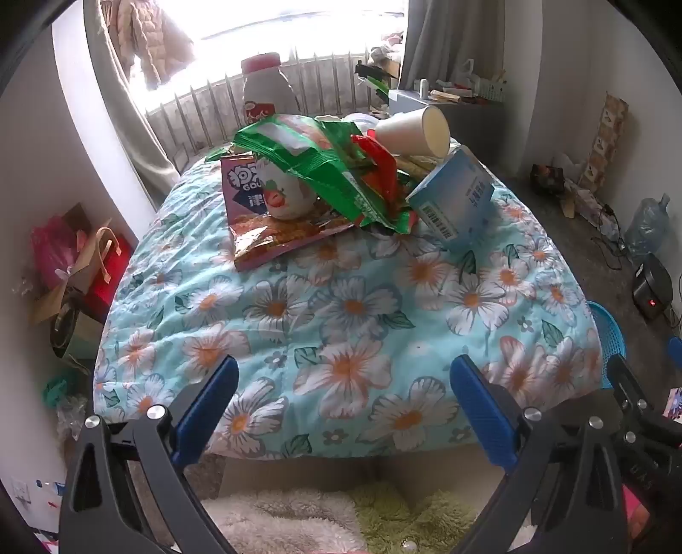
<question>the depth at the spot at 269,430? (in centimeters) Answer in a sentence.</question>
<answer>Along the camera's viewing axis, the spot at 269,430 is 16.2cm out.</answer>
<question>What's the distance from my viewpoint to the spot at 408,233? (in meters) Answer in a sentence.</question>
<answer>Along the camera's viewing axis, the spot at 408,233 is 0.244m out.</answer>
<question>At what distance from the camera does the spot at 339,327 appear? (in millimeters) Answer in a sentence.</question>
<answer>Looking through the camera, the spot at 339,327 is about 209mm away.</answer>
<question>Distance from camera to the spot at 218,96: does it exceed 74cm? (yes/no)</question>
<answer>yes</answer>
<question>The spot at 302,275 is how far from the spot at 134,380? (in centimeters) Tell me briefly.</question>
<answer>Straight-line distance, the spot at 134,380 to the spot at 302,275: 20.8cm.</answer>
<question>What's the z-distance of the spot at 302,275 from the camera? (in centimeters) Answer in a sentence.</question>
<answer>Seen from the camera, the spot at 302,275 lies at a depth of 24.3cm.</answer>
